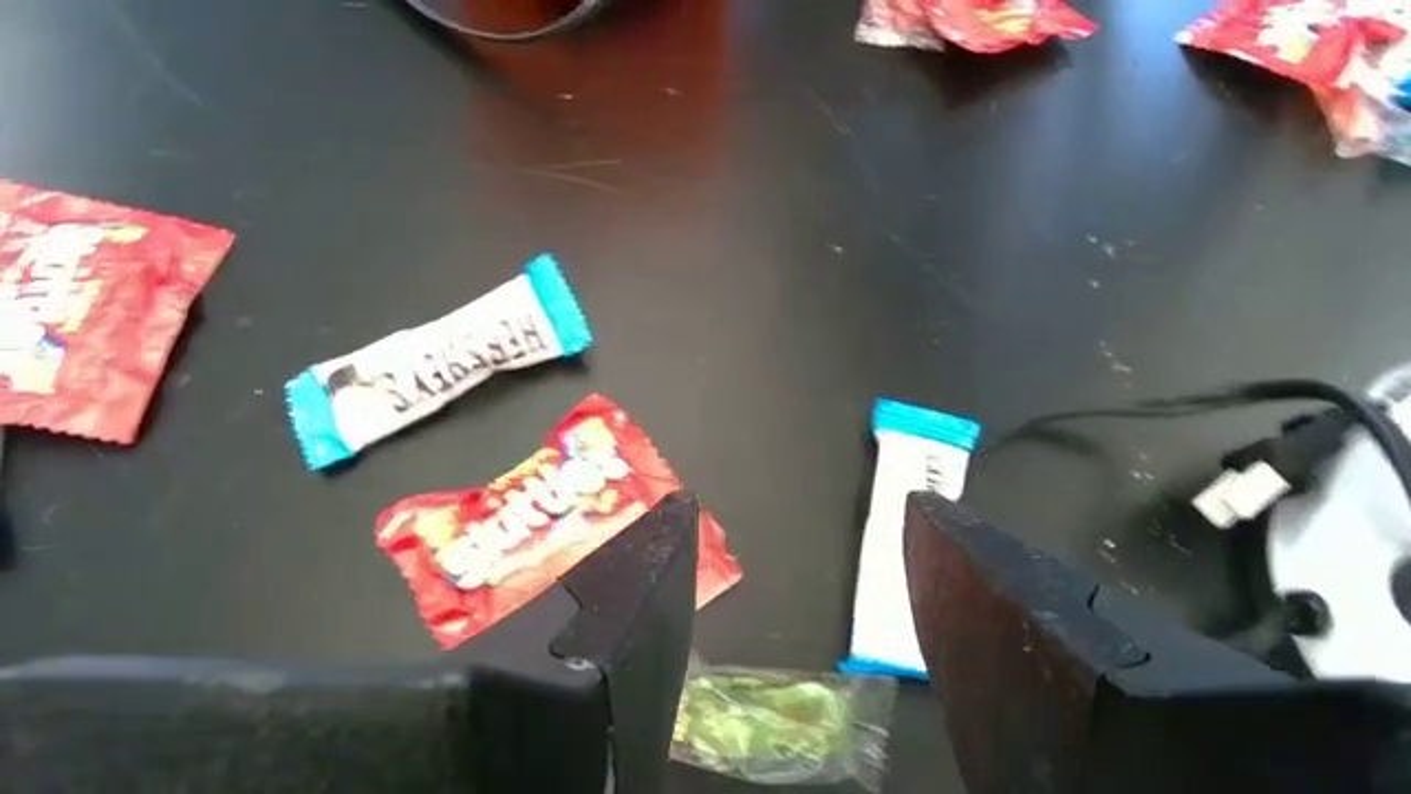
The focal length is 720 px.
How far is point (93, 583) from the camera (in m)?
0.197
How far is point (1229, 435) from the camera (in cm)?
25.1
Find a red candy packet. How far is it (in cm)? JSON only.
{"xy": [481, 543], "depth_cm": 19.5}
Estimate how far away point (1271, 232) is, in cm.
29.6
